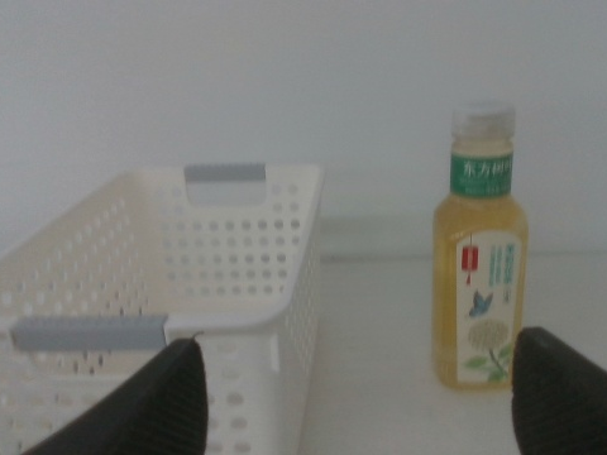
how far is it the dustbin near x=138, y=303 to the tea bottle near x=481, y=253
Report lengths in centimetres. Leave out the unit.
31.7
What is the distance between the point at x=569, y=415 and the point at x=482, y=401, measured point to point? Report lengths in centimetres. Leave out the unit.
35.2
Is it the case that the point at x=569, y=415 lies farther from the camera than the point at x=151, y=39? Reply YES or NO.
NO
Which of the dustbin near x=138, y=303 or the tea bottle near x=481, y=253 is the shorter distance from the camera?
tea bottle
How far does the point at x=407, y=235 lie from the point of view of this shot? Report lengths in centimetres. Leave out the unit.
64.5
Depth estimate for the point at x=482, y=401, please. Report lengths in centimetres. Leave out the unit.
41.6
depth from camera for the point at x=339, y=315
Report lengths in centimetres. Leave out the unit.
54.9
